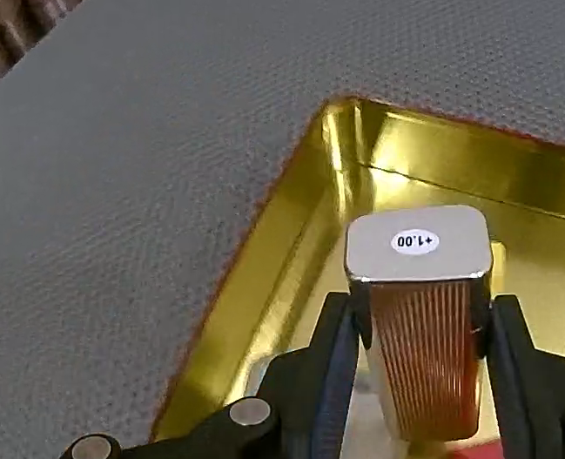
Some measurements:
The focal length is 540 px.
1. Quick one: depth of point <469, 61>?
About 31.2 centimetres.
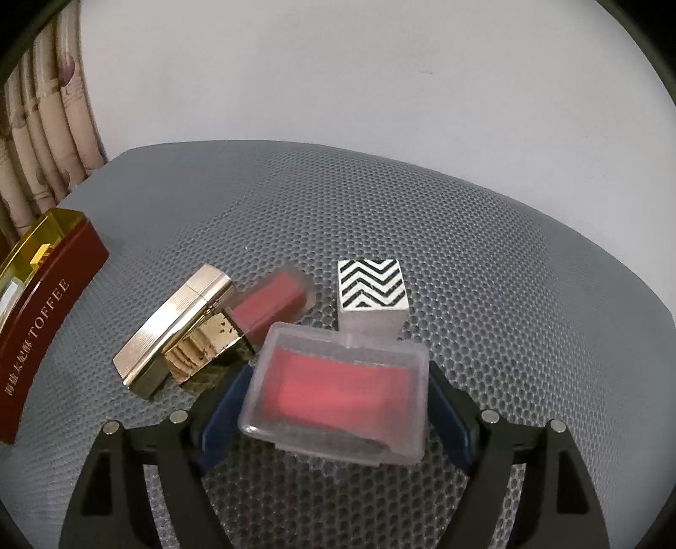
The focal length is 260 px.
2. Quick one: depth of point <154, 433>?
About 6.1 centimetres.
